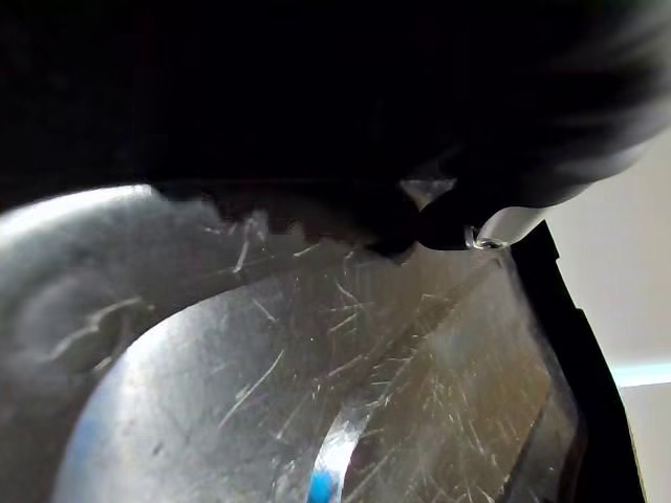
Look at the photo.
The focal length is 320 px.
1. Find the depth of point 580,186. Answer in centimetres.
6.4 centimetres
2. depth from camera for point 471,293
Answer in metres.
0.144 metres
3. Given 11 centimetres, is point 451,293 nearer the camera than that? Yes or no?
No
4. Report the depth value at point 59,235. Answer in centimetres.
5.9 centimetres
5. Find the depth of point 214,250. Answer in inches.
3.0 inches
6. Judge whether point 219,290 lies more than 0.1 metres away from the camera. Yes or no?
No
